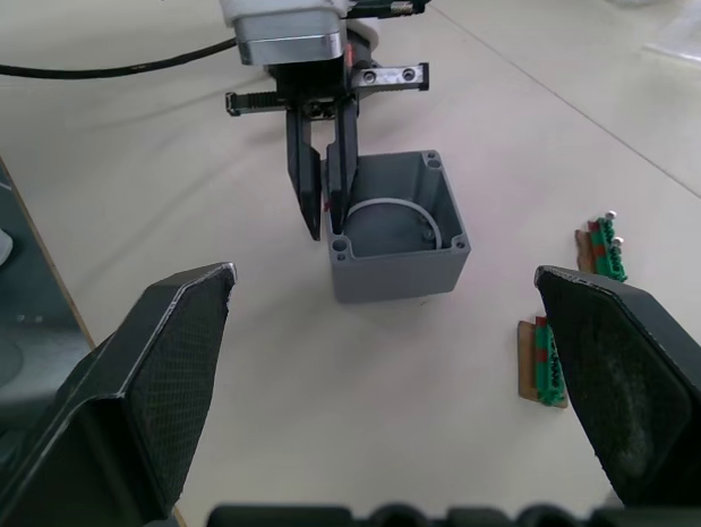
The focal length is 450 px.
(1) Estimate how far from the lens pixel column 590, row 125 is. Answer in inches. Return JSON.
Solution: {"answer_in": 13.1}
(2) what depth is pixel column 177, row 456 at
Answer in inches. Return JSON.
Solution: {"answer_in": 2.9}
(3) Pixel column 588, row 232 vs pixel column 290, row 78, which is nearer the lens? Return JSON.
Solution: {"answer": "pixel column 290, row 78"}
(4) Compared with pixel column 369, row 347, is pixel column 587, row 405 closer to the camera? Return JSON.
Solution: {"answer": true}
(5) Is the camera more than 7 inches away from pixel column 405, row 305? Return JSON.
Solution: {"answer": true}
(6) What is the distance between the box at column 399, row 241 and pixel column 177, row 456, measured point to point? Answer in inches. Return JSON.
Solution: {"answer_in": 6.6}
(7) distance from camera to the box at column 399, row 241? Answer in inches. Return JSON.
Solution: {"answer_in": 8.9}
(8) Using depth, how far is pixel column 587, row 405 from pixel column 405, row 305? Answer in inches. Return JSON.
Solution: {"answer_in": 6.7}
